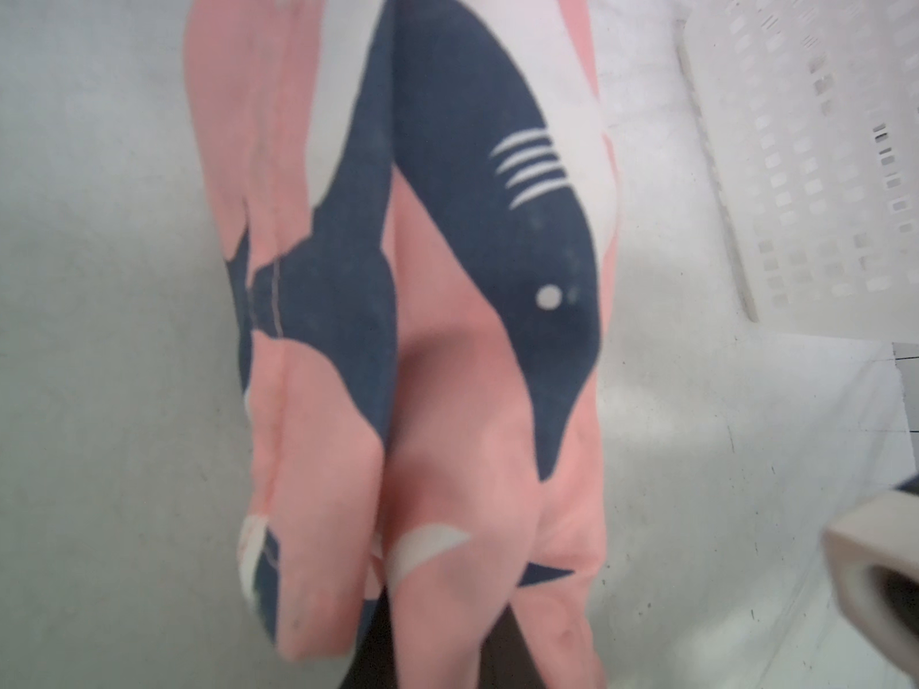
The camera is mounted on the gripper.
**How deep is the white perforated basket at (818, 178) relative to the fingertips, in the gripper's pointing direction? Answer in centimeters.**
16.1

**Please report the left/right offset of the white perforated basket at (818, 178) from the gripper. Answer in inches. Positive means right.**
8.5

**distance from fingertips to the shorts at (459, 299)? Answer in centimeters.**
6.4

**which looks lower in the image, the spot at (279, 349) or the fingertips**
the fingertips

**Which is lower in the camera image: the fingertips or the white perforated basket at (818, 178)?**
the fingertips

